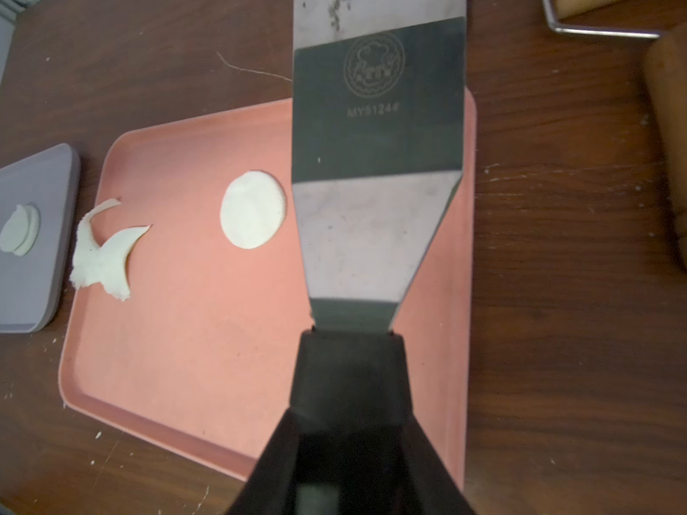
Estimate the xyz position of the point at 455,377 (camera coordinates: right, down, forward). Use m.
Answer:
(0.065, 0.066, 0.171)

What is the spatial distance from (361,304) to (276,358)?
0.16 metres

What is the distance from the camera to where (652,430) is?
143 millimetres

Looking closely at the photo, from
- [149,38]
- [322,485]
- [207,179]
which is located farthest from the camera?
[149,38]

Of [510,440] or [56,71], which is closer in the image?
[510,440]

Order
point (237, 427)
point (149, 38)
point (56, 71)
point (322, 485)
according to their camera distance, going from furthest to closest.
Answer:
point (56, 71), point (149, 38), point (237, 427), point (322, 485)

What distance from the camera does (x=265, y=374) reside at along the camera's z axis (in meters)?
0.21

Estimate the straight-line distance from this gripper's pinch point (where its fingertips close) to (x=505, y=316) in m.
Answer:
0.13

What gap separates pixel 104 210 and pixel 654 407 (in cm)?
48.0

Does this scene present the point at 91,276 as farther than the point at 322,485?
Yes

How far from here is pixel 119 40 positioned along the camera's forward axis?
39.7cm

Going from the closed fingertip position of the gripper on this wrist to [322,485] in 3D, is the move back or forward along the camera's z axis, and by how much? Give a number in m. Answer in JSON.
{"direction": "back", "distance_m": 0.025}

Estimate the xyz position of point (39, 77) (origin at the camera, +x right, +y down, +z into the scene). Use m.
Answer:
(-0.505, -0.278, 0.463)

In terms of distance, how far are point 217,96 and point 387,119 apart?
29.0 centimetres

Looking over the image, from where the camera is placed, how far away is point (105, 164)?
0.33m

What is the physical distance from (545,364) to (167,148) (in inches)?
14.82

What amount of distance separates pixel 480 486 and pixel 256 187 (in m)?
0.25

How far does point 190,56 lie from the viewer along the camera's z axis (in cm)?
33.2

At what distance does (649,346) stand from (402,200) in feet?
0.53

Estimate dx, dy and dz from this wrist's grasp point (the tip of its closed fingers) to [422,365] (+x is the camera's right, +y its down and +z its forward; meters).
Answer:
(0.051, 0.010, 0.085)

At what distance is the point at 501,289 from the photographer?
0.575 ft

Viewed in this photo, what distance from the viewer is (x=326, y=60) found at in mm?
88

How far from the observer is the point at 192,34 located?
0.34m

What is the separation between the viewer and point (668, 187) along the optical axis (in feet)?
0.53

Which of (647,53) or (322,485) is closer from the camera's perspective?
(322,485)

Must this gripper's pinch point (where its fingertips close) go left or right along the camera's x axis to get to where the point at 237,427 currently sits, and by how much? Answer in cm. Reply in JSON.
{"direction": "left", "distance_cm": 7.8}

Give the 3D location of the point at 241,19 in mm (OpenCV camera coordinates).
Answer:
(-111, -241, 313)
